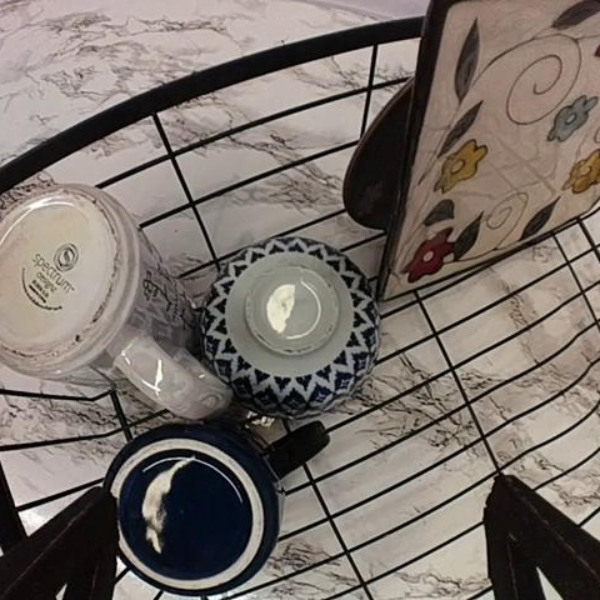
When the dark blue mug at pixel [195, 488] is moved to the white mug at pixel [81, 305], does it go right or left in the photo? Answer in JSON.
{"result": "left"}
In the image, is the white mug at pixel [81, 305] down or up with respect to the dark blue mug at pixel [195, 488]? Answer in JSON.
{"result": "up"}
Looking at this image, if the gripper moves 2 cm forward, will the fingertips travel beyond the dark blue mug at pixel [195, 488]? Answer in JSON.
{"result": false}
